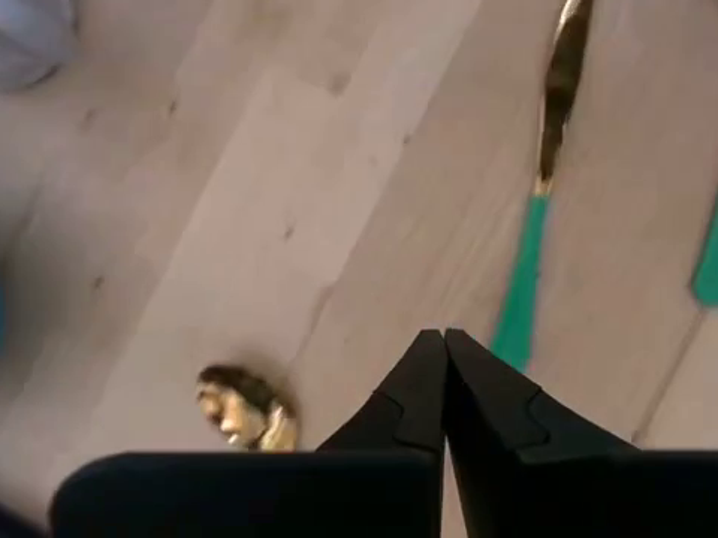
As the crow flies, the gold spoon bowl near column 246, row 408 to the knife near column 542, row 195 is 19.9 cm.
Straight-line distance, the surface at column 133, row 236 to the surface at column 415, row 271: 16.7 cm.
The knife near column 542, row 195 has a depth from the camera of 26.5 cm.
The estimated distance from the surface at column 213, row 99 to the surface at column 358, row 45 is 9.0 cm.
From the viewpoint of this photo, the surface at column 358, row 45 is 27.8 cm away.
